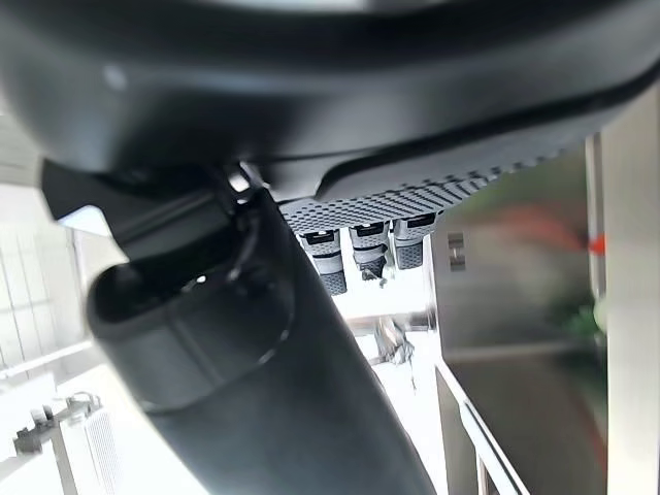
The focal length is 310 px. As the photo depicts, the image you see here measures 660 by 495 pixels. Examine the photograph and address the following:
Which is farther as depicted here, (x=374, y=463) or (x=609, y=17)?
(x=374, y=463)

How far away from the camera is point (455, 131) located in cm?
6.0

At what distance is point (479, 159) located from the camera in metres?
0.07

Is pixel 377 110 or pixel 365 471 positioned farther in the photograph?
pixel 365 471

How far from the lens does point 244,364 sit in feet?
0.20

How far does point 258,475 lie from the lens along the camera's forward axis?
0.07 meters

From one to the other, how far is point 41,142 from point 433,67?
0.213 feet

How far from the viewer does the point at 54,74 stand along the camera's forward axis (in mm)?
41

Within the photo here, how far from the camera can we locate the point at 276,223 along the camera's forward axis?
64mm

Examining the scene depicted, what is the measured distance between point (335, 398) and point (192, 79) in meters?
0.07

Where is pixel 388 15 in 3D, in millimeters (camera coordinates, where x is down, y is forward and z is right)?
(-33, 42, 8)

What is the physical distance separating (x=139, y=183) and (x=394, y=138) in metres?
0.05

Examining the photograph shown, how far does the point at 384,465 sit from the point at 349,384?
24mm

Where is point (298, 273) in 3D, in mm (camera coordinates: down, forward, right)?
(3, 66, -7)

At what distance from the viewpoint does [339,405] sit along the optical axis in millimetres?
69

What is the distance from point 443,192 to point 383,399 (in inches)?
2.29

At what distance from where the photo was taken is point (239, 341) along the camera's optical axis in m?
0.06

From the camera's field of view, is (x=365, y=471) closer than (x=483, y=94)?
No

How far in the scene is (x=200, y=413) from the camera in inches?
2.39

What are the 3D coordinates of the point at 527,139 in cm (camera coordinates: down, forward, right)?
(-2.4, 6.3, 4.0)

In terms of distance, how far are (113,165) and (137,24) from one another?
0.02 metres
